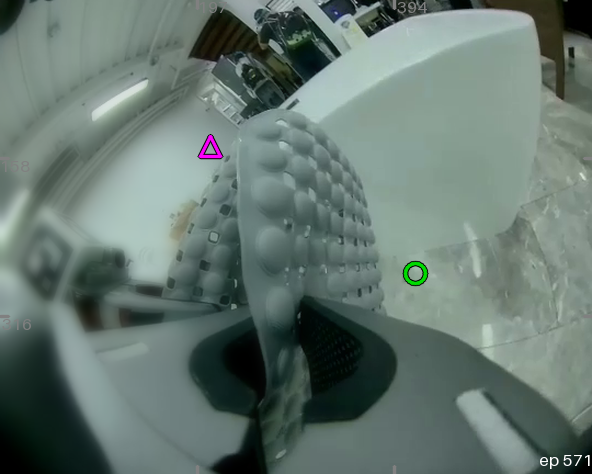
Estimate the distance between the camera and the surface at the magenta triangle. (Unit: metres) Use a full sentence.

The depth at the surface at the magenta triangle is 3.99 m.

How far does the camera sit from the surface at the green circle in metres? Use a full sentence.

Along the camera's viewing axis, the surface at the green circle is 0.47 m out.

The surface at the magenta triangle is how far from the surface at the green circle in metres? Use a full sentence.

Measured in 3D, the distance from the surface at the green circle to the surface at the magenta triangle is 5.17 m.

